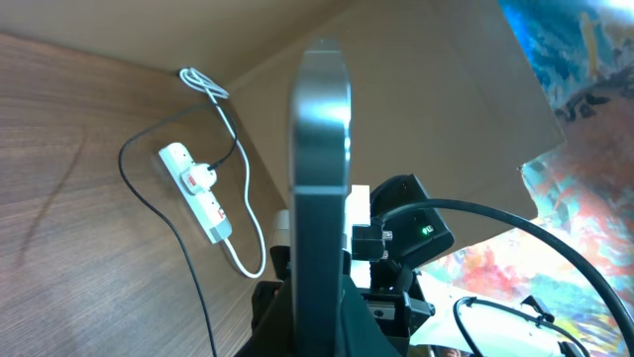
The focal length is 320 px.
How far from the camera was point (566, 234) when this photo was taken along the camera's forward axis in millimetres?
2171

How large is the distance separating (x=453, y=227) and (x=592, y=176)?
1.85m

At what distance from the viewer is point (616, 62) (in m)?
1.99

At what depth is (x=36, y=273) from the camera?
1.083 ft

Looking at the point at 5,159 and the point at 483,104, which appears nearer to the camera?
the point at 5,159

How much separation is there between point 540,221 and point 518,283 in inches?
18.49

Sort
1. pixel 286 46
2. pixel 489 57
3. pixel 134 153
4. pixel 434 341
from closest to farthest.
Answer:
1. pixel 434 341
2. pixel 134 153
3. pixel 489 57
4. pixel 286 46

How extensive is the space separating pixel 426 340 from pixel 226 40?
0.73 m

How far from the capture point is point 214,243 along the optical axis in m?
0.61

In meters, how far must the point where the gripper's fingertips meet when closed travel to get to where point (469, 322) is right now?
0.29

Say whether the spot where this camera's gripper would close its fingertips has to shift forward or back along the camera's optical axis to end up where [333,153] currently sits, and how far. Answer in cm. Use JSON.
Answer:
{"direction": "back", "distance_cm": 4.7}

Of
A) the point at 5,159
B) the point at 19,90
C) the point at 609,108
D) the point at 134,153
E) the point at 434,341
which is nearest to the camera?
the point at 434,341

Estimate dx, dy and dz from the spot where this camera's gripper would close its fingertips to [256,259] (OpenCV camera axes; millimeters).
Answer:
(-138, 145, 624)

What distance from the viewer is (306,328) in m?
0.06

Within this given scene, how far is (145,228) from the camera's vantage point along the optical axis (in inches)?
18.98

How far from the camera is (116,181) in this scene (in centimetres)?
47.3

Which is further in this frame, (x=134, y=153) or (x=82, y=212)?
(x=134, y=153)

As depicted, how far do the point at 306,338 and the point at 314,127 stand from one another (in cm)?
4.2

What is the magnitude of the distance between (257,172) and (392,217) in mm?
740

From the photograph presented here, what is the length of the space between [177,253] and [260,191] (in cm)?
39.8

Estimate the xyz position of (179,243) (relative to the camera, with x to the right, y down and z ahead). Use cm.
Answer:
(-23.0, 10.6, 53.2)

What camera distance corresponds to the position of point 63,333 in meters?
0.33

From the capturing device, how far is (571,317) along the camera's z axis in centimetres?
223.3

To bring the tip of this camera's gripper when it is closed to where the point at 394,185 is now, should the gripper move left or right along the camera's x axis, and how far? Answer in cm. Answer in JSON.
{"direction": "right", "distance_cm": 6.4}

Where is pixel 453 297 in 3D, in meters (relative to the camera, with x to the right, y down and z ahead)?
(0.138, 0.120, 0.326)

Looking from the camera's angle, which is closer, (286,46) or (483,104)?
(483,104)

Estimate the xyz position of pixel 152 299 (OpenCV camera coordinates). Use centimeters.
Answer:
(-22.8, 16.5, 43.7)
